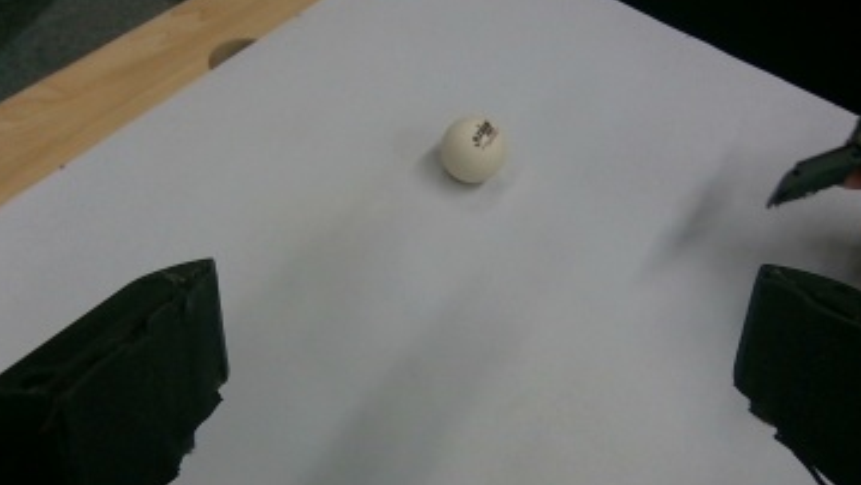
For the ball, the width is 38 millimeters.
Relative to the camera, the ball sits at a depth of 301 millimeters.
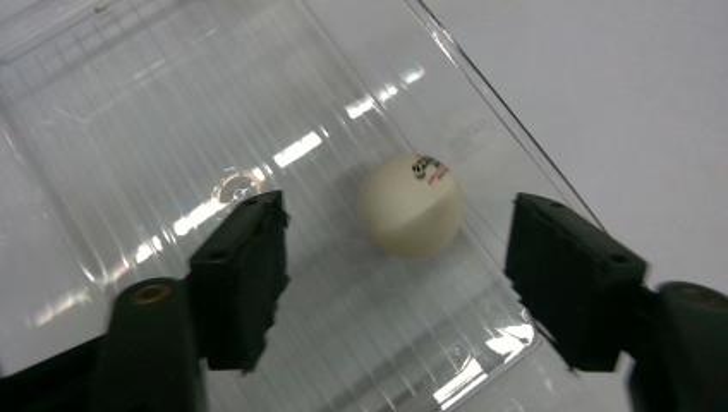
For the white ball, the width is 40 millimeters.
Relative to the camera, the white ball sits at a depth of 136 millimeters.
